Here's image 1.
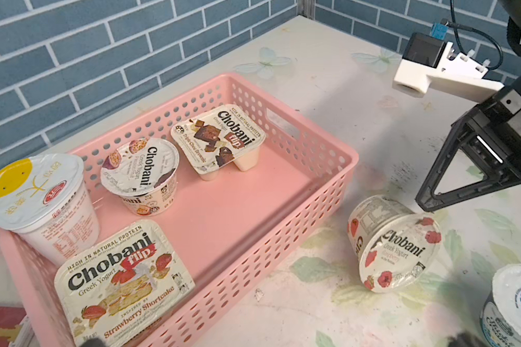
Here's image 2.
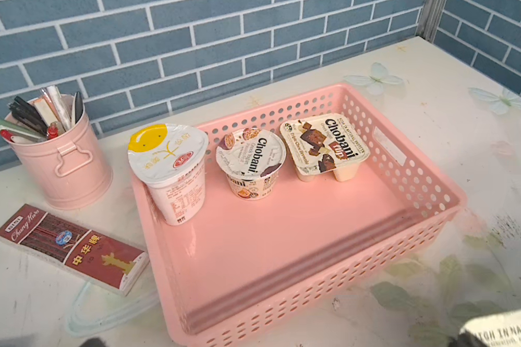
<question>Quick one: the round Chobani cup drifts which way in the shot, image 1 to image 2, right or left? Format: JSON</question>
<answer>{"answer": "left"}</answer>
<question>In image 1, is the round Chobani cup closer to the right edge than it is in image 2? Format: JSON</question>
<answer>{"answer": "yes"}</answer>
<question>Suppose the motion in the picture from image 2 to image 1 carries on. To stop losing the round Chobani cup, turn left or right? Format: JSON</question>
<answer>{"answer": "right"}</answer>
